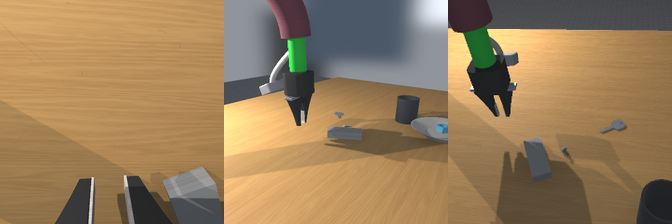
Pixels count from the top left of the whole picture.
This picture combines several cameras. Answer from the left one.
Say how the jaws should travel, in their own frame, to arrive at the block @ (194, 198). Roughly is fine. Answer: 3 inches right, 2 inches down and 1 inch forward
